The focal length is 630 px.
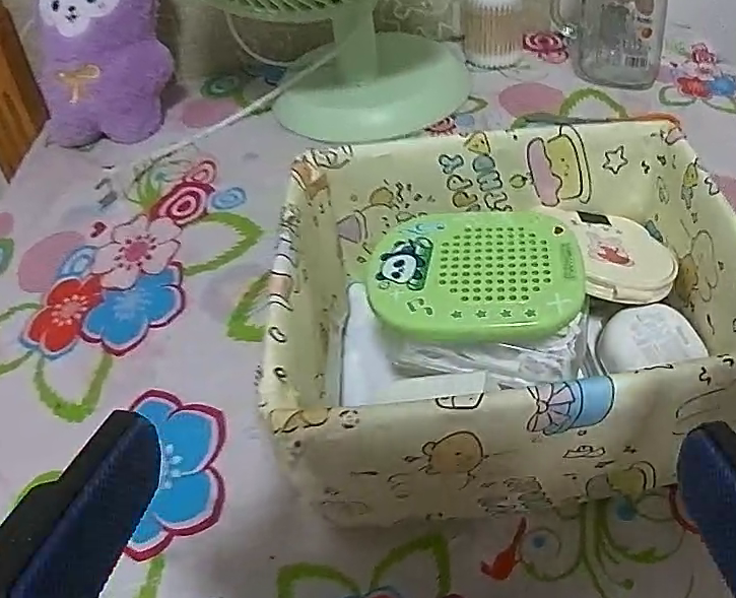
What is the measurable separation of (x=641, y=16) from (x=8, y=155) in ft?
2.134

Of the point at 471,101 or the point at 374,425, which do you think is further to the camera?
the point at 471,101

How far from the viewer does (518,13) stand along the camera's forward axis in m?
0.505

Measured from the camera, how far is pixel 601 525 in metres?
0.250

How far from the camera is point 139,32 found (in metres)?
0.488

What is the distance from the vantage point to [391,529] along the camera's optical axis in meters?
0.265

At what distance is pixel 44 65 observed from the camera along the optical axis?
0.494 m

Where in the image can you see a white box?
[445, 393]

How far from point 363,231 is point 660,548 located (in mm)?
212

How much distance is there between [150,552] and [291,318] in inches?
5.57

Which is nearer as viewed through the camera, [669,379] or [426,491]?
[669,379]

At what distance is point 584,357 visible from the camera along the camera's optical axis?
266 millimetres

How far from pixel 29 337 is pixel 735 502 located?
40.9 cm

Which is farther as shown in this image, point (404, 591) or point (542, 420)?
point (404, 591)

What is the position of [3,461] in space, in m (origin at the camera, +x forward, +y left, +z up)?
(0.311, 0.212, -0.098)

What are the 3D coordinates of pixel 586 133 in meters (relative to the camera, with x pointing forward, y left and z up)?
(0.287, -0.107, 0.081)

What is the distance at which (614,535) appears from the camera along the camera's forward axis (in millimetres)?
245

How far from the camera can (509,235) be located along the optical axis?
0.876ft
